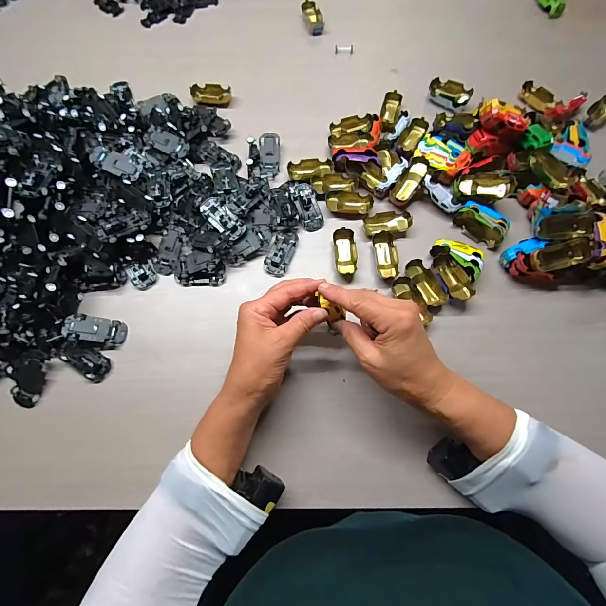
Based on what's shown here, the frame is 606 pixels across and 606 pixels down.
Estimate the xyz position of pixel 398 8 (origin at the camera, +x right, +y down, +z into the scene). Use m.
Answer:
(0.182, -0.563, 0.602)

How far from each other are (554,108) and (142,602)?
771 mm

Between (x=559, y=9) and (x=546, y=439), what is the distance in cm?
72.9

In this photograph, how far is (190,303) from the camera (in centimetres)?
40.0

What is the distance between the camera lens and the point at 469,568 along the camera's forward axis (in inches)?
8.03

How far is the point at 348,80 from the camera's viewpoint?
0.521 m

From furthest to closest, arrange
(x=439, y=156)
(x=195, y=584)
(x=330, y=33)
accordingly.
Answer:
(x=330, y=33)
(x=439, y=156)
(x=195, y=584)

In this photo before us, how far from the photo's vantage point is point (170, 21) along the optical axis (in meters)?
0.570

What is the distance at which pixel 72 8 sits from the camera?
1.917 feet

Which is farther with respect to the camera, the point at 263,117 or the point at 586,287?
the point at 263,117

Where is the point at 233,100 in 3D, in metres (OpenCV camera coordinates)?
(-0.113, -0.329, 0.513)

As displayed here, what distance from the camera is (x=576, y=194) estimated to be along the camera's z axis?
416 millimetres

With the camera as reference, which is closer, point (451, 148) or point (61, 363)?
point (61, 363)

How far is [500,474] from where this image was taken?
27.8cm

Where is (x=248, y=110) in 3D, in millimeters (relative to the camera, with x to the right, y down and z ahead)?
(-87, -310, 507)

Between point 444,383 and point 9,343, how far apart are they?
0.476 m

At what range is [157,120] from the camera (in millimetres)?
463

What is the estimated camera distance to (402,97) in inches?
19.33

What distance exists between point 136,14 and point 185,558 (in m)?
0.833

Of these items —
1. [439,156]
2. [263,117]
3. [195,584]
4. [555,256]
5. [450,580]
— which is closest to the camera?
[450,580]

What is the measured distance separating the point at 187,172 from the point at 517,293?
465 millimetres

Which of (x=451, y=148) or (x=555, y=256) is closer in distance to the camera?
(x=555, y=256)
